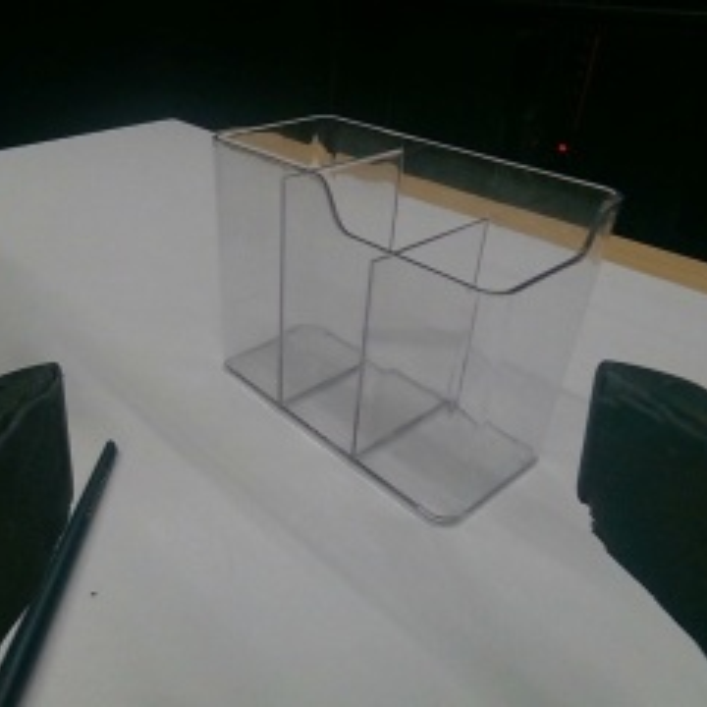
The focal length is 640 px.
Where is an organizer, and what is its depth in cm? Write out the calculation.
Position in the image: (478, 263)
Edges: (222, 274), (563, 366)
Apparent size = √((563 - 222)² + (366 - 274)²) = 353 px
Actual size ≈ 13.0 cm
Depth = focal length × actual size / apparent size = 640 × 13.0 / 353 = 23.6 cm
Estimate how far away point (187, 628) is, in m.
0.178
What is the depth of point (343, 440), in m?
0.236
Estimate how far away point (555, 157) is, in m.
1.915
